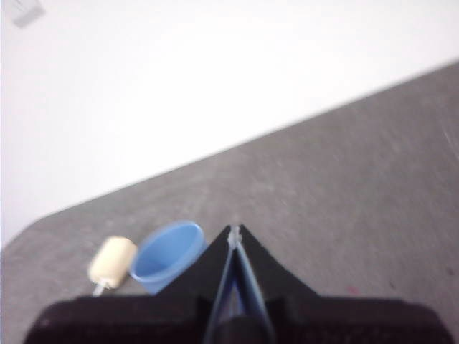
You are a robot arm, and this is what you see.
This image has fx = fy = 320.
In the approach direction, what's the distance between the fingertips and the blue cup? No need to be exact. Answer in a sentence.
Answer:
Moving straight along its axis, the tool tip reaches the level of the blue cup after 8 in.
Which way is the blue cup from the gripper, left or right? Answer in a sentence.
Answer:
In this image, the blue cup sits on the gripper's left.
